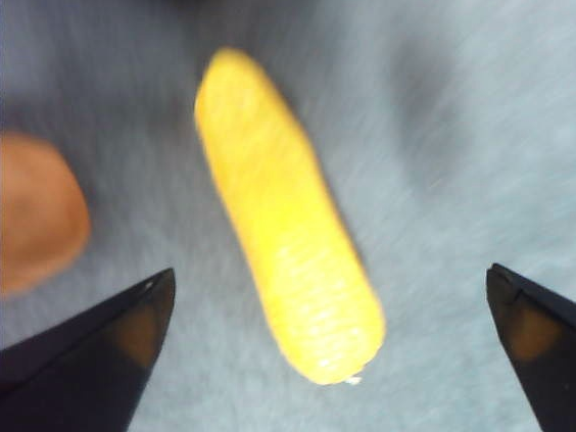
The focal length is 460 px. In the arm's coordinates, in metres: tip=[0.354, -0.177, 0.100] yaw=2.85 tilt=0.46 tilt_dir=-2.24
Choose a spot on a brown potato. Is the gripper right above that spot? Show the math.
Brown potato: at (34, 209)
Going straight down, the gripper lands at: (313, 268)
Error right in the picture ~ -0.090 m
Error up in the picture ~ 0.021 m
Picture right, in the arm's axes = (cos(yaw), sin(yaw)) = (cos(2.85), sin(2.85)) = (-0.958, 0.287)
Picture up, in the arm's axes = (-sin(yaw), cos(yaw)) = (-0.287, -0.958)
Move = error right * picture right + error up * picture up = -0.090 * (-0.958, 0.287) + 0.021 * (-0.287, -0.958) = (0.080, -0.046) m
New position = tip + move = (0.354, -0.177) + (0.080, -0.046) = (0.434, -0.223) m
Distance to move = sqrt(0.080**2 + (-0.046)**2) = 0.092 m
Lined up (within 0.02 m)? 0.092 >= 0.02, so no
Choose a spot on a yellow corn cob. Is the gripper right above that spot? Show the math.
Yellow corn cob: at (289, 218)
Going straight down, the gripper lands at: (313, 268)
Error right in the picture ~ -0.009 m
Error up in the picture ~ 0.018 m
Picture right, in the arm's axes = (cos(yaw), sin(yaw)) = (cos(2.85), sin(2.85)) = (-0.958, 0.287)
Picture up, in the arm's axes = (-sin(yaw), cos(yaw)) = (-0.287, -0.958)
Move = error right * picture right + error up * picture up = -0.009 * (-0.958, 0.287) + 0.018 * (-0.287, -0.958) = (0.003, -0.020) m
New position = tip + move = (0.354, -0.177) + (0.003, -0.020) = (0.357, -0.197) m
Distance to move = sqrt(0.003**2 + (-0.020)**2) = 0.02022 m
Lined up (within 0.02 m)? 0.02022 >= 0.02, so no
